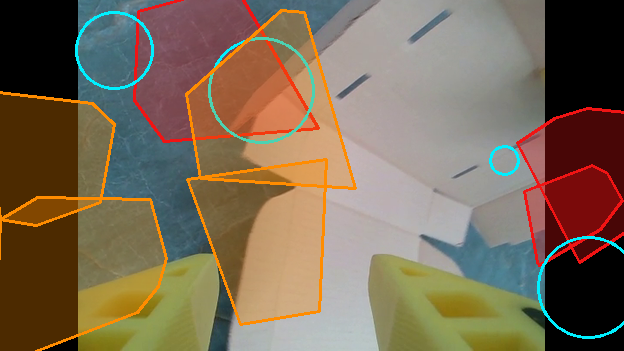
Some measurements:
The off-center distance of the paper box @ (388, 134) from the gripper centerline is 60 mm right.
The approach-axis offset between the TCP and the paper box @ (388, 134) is 129 mm.
